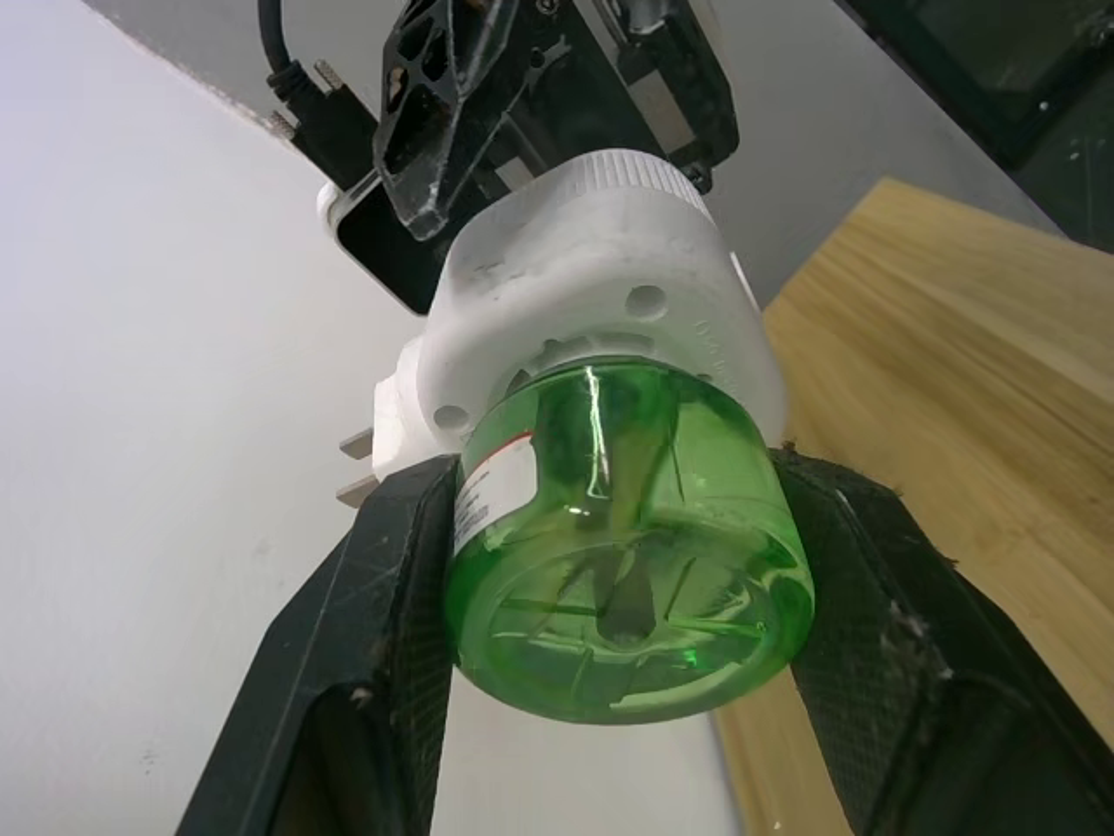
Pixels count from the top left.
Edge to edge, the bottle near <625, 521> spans 37 millimetres.
